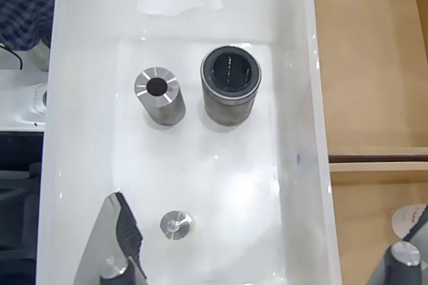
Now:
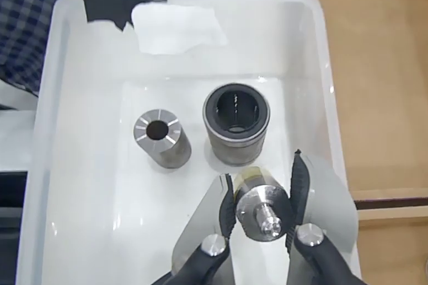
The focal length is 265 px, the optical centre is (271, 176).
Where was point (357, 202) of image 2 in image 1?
[331, 156]
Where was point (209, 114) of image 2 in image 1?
[207, 73]
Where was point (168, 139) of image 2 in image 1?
[165, 96]
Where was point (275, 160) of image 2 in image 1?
[262, 120]
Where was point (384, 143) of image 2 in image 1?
[361, 110]
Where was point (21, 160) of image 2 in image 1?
[4, 119]
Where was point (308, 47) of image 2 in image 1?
[296, 16]
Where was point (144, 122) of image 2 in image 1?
[146, 78]
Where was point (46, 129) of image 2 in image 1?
[60, 78]
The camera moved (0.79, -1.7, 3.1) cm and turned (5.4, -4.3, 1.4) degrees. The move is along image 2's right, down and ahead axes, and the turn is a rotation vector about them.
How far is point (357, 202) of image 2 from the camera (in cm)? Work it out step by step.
Match in image 1: (331, 156)
Lens distortion: small
With the camera's turn undone = (331, 156) rotated by (-5.4, 4.3, -1.4) degrees = (352, 179)
Parallax in y = 179 − 202 = -23 px
Pixels from centre = 179 − 176 = 3 px
Depth = (focal length × move down − pixels from centre × move ahead) ÷ parallax = (265 × (-1.7) − 3 × 3.1) ÷ (-23) = (-450.5 − 9.3) ÷ (-23) = -459.8 ÷ (-23) = 20.0 cm
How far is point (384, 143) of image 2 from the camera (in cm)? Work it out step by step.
Match in image 1: (361, 110)
Lens distortion: small
With the camera's turn undone = (361, 110) rotated by (-5.4, 4.3, -1.4) degrees = (380, 132)
Parallax in y = 132 − 143 = -11 px
Pixels from centre = 132 − 176 = -44 px
Depth = (focal length × move down − pixels from centre × move ahead) ÷ parallax = (265 × (-1.7) − (-44) × 3.1) ÷ (-11) = (-450.5 − (-136.4)) ÷ (-11) = -314.1 ÷ (-11) = 28.6 cm
